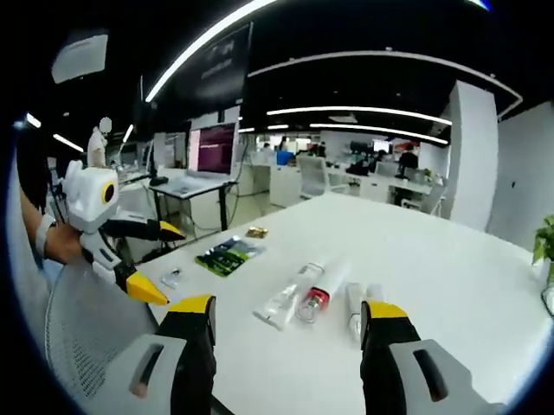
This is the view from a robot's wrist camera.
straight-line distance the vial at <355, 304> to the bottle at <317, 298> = 65 millimeters
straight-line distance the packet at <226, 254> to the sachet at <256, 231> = 163 millimeters
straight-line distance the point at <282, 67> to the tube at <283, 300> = 3699 millimeters
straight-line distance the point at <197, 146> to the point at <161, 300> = 837 millimeters
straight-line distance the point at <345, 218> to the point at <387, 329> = 704 millimeters
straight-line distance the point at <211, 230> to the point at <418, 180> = 4051 millimeters
